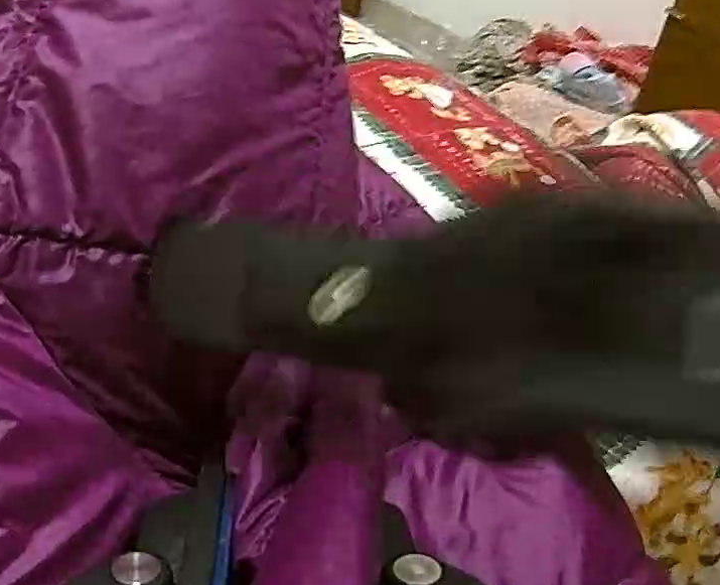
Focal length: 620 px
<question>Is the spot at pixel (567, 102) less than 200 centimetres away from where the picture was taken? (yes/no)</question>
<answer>Yes.</answer>
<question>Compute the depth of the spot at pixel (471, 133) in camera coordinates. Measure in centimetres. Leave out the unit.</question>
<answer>33.1</answer>
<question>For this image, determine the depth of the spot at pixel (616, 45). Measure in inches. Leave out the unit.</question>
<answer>56.9</answer>
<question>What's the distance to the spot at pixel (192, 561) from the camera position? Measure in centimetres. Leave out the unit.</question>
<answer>8.0</answer>
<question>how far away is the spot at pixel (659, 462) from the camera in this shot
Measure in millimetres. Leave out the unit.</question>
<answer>190</answer>
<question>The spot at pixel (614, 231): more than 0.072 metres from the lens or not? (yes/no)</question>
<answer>No.</answer>
